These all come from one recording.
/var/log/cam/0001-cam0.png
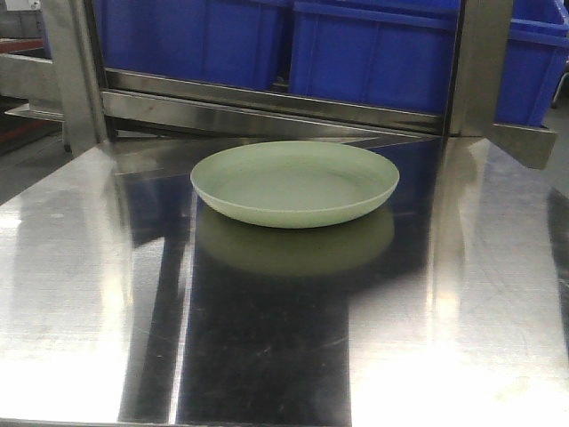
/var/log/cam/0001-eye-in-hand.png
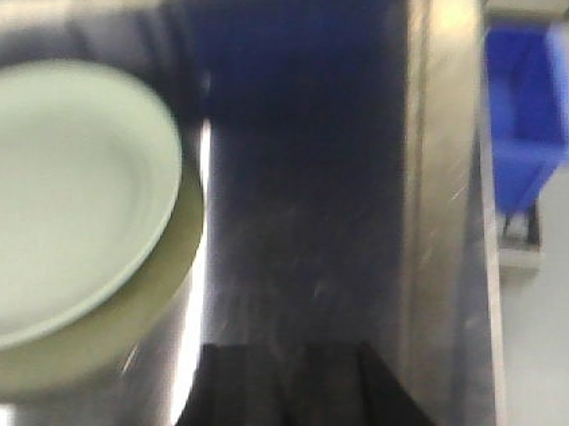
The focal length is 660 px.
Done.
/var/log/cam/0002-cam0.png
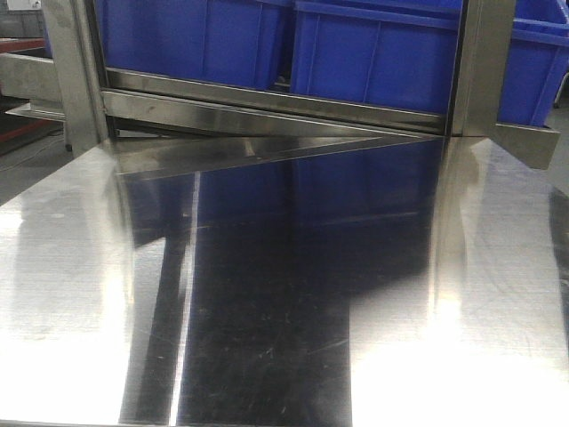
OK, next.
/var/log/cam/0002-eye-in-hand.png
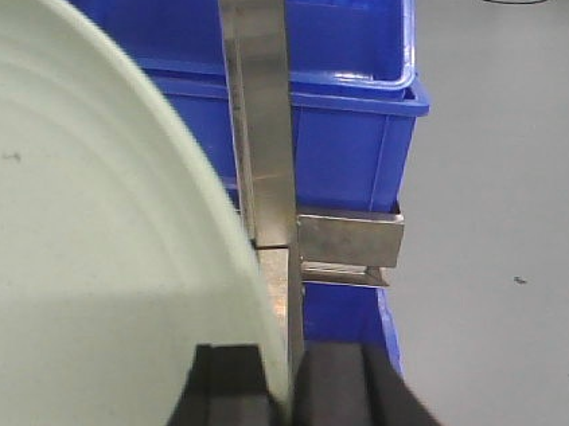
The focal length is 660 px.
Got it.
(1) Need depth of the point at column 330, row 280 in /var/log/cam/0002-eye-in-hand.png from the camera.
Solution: 83.1 centimetres
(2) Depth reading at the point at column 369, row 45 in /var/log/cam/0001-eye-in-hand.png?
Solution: 48.6 centimetres
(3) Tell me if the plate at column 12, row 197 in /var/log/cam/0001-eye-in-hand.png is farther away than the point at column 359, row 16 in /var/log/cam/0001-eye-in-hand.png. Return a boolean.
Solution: false
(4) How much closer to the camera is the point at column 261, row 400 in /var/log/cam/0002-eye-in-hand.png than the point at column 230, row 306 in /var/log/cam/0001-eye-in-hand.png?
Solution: 27.1 centimetres
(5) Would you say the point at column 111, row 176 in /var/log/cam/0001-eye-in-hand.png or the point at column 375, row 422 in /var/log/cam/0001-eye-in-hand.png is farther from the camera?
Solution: the point at column 111, row 176 in /var/log/cam/0001-eye-in-hand.png
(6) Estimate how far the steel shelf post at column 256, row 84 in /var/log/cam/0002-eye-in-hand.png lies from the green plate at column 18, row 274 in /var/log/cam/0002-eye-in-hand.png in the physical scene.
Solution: 51.1 centimetres
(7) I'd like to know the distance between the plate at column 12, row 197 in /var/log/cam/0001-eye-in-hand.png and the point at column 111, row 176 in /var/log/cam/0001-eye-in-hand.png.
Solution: 6.3 centimetres
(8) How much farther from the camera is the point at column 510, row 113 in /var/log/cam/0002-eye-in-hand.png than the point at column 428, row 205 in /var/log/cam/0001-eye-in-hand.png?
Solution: 229.5 centimetres
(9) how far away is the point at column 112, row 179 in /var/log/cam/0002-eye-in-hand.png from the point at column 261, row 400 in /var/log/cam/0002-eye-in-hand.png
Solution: 6.3 centimetres
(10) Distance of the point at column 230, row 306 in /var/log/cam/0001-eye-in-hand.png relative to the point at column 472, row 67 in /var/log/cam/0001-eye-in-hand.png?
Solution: 24.1 centimetres
